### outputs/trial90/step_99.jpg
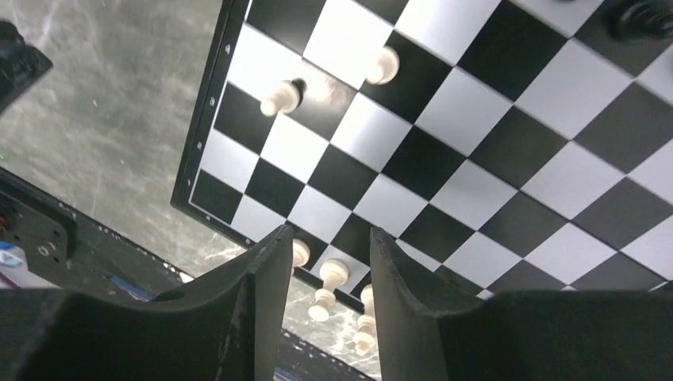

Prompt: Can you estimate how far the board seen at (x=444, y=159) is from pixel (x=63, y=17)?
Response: Straight line: 23.8 cm.

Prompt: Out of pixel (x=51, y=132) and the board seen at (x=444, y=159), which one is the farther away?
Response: pixel (x=51, y=132)

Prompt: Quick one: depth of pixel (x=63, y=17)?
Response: 20.5 cm from the camera.

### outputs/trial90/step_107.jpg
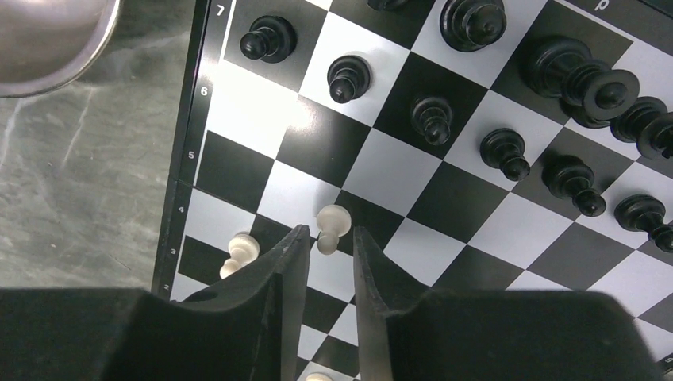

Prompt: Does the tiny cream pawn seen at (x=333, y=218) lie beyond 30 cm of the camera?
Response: no

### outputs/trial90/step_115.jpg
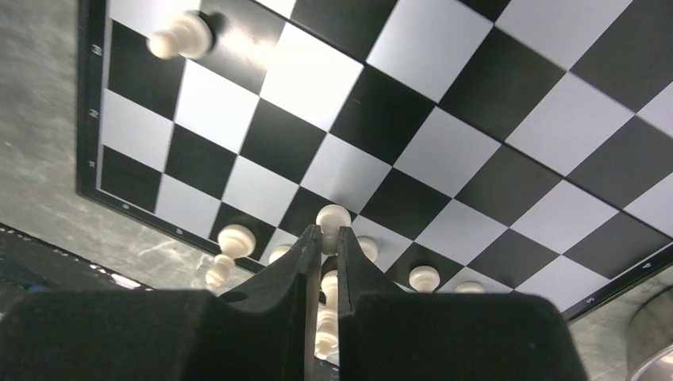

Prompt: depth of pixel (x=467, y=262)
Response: About 17.6 cm.

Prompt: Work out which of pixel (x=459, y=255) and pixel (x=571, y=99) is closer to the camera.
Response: Pixel (x=571, y=99), by the look of it.

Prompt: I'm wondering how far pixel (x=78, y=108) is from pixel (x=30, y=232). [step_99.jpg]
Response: Just about 16.1 cm.

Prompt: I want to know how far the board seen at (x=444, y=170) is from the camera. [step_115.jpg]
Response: Approximately 14.8 cm.

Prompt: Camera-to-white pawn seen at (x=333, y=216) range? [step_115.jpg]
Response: It's 15.3 cm away.

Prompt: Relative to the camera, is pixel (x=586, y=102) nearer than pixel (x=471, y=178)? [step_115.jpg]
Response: yes

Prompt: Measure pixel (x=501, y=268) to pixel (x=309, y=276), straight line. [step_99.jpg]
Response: Approximately 12.4 cm.

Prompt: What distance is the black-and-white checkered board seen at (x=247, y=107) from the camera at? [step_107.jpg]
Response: Somewhere near 14.0 cm.

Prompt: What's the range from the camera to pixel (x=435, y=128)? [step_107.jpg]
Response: I'd say 11.1 cm.

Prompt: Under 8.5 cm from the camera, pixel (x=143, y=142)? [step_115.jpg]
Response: no

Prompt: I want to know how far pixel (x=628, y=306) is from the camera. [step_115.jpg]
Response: The camera is 20.1 cm from pixel (x=628, y=306).

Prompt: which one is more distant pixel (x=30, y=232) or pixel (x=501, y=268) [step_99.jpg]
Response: Pixel (x=30, y=232) lies farther out.

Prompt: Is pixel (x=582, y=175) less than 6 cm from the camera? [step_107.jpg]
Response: no

